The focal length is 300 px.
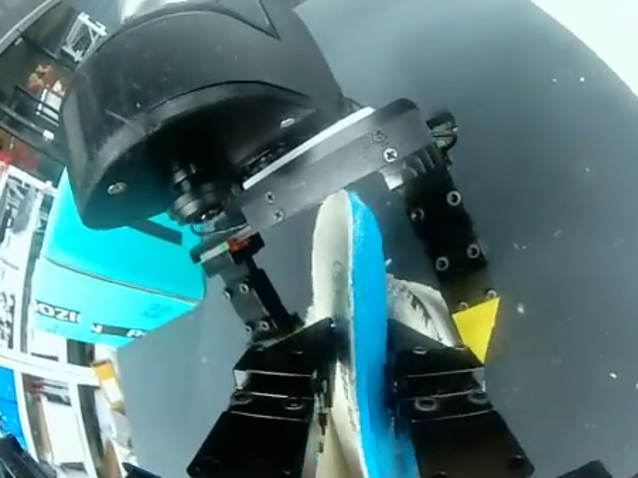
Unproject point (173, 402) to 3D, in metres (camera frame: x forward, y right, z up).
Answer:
(0.258, -0.160, -0.175)

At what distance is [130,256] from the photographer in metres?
0.211

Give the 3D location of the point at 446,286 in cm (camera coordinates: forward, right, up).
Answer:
(10.0, 4.5, -1.8)

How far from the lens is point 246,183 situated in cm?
11.0

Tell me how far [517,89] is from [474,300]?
0.150 metres

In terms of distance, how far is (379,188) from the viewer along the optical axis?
0.614 ft

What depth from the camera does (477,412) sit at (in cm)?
5.9

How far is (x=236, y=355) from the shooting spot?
220 millimetres

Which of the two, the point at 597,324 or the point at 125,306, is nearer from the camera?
the point at 597,324

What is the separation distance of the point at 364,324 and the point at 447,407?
42 millimetres

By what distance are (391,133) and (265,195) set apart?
1.96 inches

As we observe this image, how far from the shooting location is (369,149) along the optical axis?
0.300 ft

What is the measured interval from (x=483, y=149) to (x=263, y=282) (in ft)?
0.477

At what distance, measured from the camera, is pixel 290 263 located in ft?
0.696

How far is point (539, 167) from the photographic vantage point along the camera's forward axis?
0.130 m

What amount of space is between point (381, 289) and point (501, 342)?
79mm

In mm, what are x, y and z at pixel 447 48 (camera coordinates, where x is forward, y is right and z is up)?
(186, 99, 151)

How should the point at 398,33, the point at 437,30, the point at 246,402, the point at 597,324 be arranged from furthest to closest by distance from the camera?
the point at 398,33 > the point at 437,30 > the point at 597,324 > the point at 246,402

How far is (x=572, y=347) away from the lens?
0.327ft

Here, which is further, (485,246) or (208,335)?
(208,335)

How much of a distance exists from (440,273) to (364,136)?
55 mm

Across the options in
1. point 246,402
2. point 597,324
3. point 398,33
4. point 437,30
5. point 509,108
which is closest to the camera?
point 246,402

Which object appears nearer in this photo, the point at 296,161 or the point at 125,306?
the point at 296,161
